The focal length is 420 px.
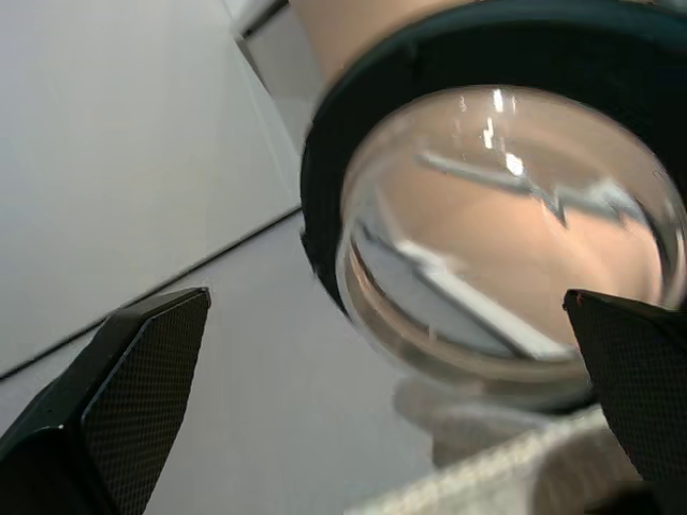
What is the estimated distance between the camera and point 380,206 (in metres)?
0.33

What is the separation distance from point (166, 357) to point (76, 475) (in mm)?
30

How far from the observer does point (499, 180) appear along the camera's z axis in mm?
284

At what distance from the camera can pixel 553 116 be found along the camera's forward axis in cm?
26.5

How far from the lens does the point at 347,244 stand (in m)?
0.36

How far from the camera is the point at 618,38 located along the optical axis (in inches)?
9.16

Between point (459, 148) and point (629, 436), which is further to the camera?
point (459, 148)

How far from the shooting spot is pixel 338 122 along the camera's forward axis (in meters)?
0.34

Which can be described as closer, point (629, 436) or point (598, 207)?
point (629, 436)

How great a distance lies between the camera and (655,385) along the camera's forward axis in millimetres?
81

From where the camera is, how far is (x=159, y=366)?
0.278 ft

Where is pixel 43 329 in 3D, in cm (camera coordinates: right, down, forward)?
(-119.4, 27.8, 167.8)

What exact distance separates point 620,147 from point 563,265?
0.09m

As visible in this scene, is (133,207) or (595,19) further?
(133,207)

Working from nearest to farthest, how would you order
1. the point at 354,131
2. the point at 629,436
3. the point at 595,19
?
1. the point at 629,436
2. the point at 595,19
3. the point at 354,131

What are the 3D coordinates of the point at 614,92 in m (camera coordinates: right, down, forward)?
(0.164, -0.101, 0.250)

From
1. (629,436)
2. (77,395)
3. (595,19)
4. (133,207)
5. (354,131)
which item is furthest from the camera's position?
(133,207)

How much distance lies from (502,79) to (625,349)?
231 mm

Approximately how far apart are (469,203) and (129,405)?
10.75 inches

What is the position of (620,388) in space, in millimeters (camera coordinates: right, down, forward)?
(62, 28, 92)

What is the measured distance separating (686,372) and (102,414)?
0.10 meters

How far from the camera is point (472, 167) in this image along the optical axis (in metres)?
0.29

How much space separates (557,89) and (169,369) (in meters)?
0.28
